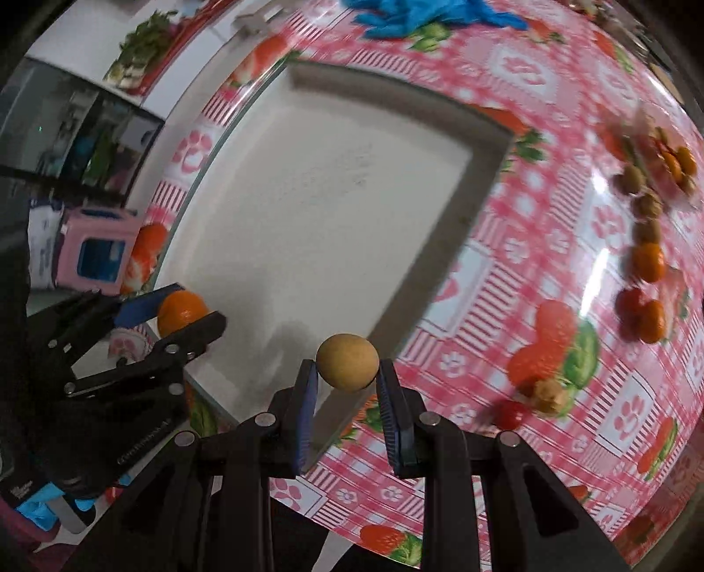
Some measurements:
Query: How far is the small tan round fruit at pixel x=348, y=361 from where the picture was taken?
(1) 2.7 in
(2) 4.2 in
Result: 2
Query: When you look at this picture and think about how far things are from the camera, which would you say is nearer, the spot at pixel x=394, y=212 or the spot at pixel x=328, y=366?
(1) the spot at pixel x=328, y=366
(2) the spot at pixel x=394, y=212
Result: 1
Query: From where this photo was taken, how far away is the spot at pixel x=171, y=123?
(1) 80.4 in
(2) 37.7 in
Result: 2
